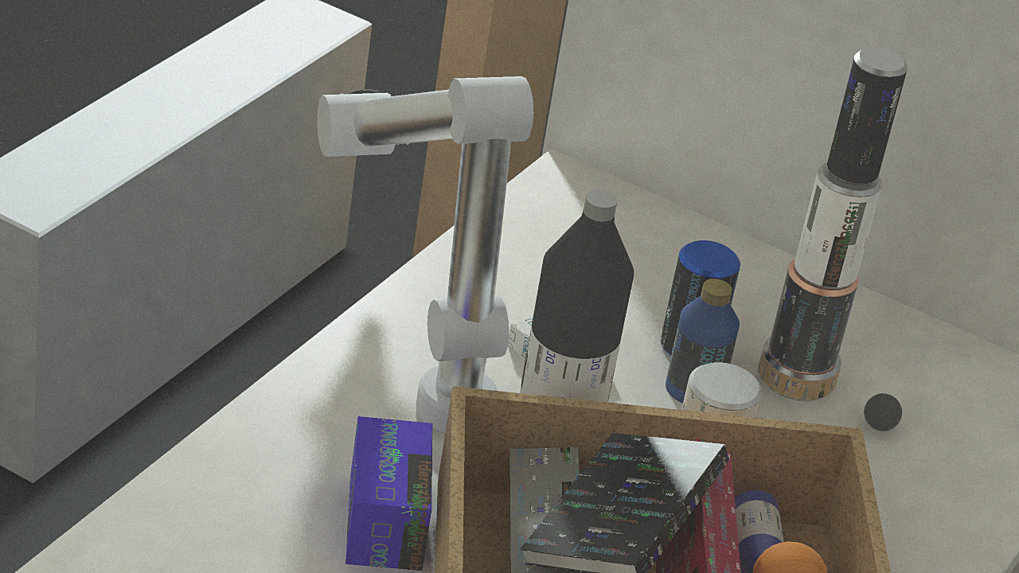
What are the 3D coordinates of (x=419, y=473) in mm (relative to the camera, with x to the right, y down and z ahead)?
(-84, 176, 2211)

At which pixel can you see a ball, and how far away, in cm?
(883, 412), 246.3 cm

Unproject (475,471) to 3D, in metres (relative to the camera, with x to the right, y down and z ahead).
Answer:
(-0.033, 0.180, 2.302)

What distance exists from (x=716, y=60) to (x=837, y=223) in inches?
14.29

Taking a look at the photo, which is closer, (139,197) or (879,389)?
(879,389)

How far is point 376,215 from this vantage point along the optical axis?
13.013 ft

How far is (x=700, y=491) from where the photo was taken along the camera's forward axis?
214.3 cm

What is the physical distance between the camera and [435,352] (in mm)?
2348

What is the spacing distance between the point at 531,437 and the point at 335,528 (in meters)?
0.21

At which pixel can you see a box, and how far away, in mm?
(390, 493), 2183 mm

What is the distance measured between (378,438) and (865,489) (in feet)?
1.51

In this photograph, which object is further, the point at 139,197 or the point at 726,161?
the point at 139,197

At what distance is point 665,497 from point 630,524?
0.148 ft

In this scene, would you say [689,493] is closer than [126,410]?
Yes

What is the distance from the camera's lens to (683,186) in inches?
109.35

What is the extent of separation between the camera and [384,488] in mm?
2188

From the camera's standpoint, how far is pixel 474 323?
232.5cm

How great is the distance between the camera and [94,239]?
318.1 cm

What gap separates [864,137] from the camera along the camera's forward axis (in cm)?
233.3
